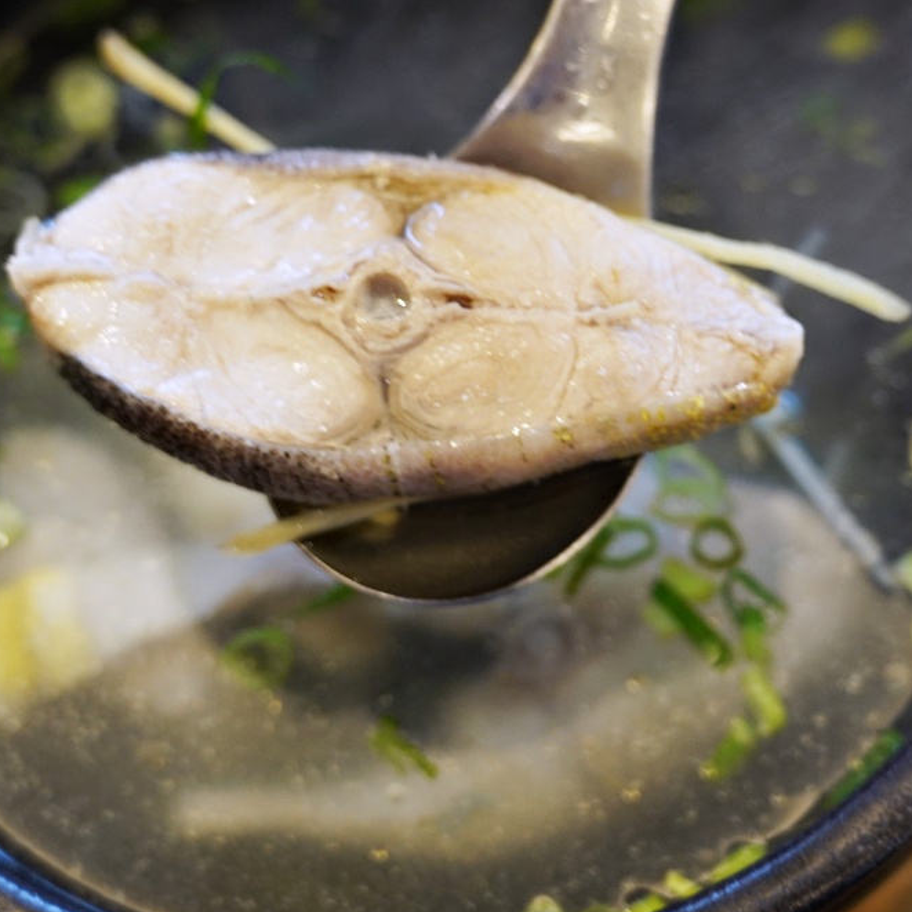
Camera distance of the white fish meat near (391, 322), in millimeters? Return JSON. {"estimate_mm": 178}
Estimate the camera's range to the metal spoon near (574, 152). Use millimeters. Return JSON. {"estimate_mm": 197}
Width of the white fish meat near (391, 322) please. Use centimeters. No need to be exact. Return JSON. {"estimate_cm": 4}
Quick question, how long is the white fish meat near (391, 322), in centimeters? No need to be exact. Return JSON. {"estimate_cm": 9}
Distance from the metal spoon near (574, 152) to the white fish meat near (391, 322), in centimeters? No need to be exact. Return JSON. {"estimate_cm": 4}
